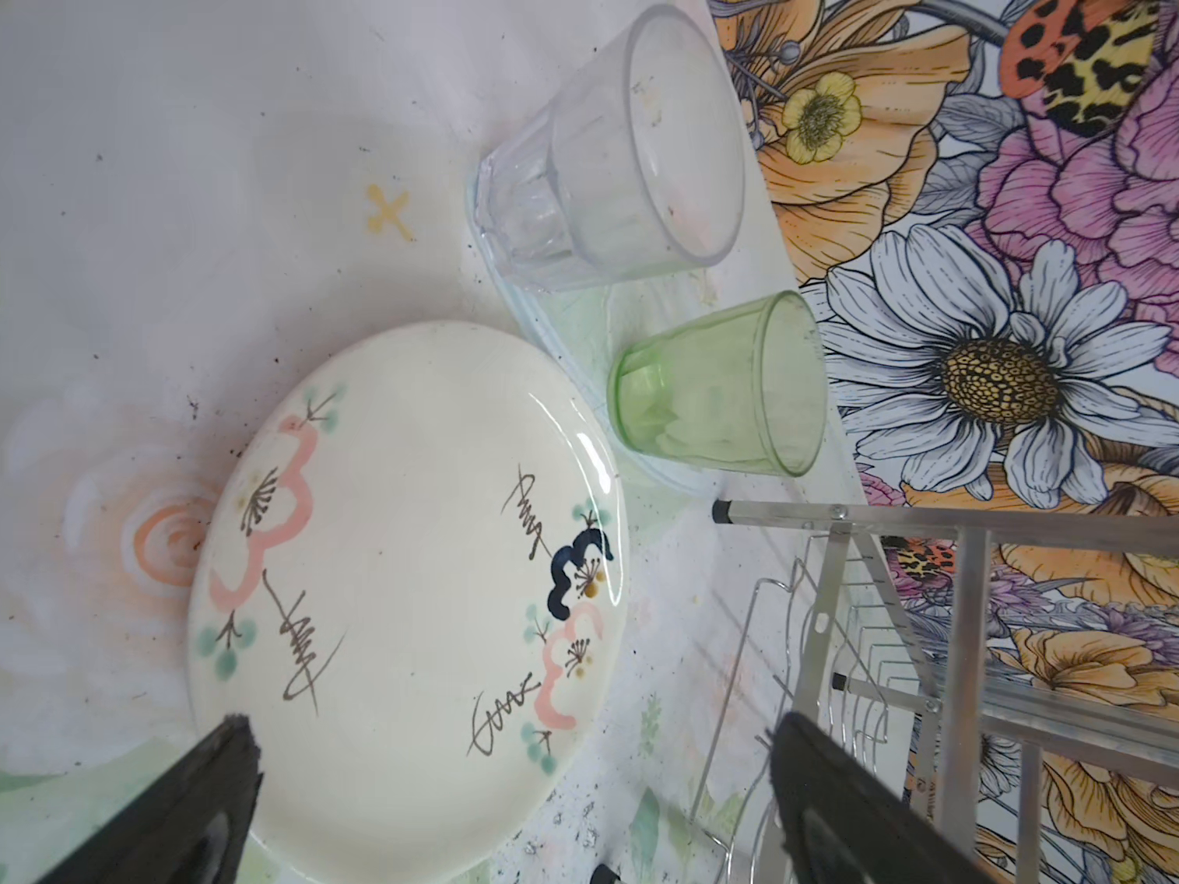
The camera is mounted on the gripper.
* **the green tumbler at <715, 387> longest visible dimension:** 11.3 cm
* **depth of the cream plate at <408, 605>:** 21.2 cm
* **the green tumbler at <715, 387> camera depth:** 24.0 cm
